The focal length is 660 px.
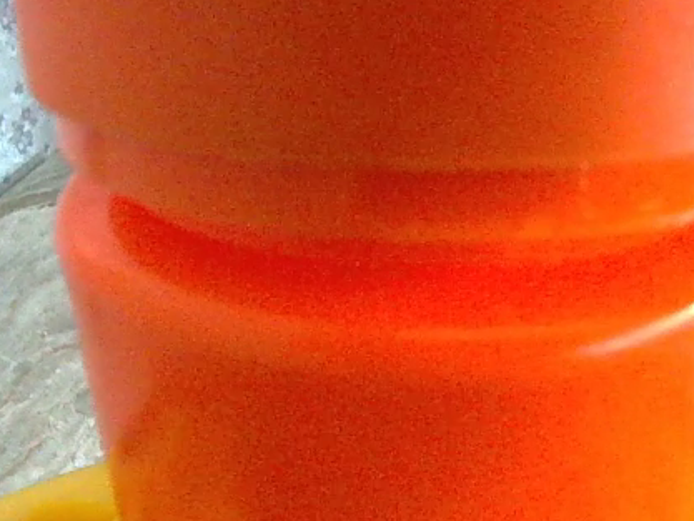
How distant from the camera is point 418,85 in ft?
0.132

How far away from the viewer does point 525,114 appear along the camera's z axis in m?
0.041

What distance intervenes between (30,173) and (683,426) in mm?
703

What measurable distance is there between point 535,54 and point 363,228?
16 millimetres

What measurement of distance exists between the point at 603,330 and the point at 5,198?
0.674m

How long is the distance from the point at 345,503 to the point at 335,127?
2.7 centimetres

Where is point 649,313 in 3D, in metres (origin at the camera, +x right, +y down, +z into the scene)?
(0.021, 0.004, 0.044)

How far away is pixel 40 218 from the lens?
0.616m

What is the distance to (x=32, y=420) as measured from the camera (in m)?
0.475

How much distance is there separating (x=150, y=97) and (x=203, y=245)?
1.1 centimetres

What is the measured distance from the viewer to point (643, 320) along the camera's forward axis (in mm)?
44

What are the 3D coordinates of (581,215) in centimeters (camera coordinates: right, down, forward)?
(1.6, -0.3, 4.4)

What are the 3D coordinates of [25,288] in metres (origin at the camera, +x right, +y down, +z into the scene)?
(-0.263, 0.023, 0.556)

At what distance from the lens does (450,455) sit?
0.046m

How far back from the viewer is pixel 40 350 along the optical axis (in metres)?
0.516

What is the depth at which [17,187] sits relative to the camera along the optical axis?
0.640m

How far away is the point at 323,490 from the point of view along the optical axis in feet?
0.158
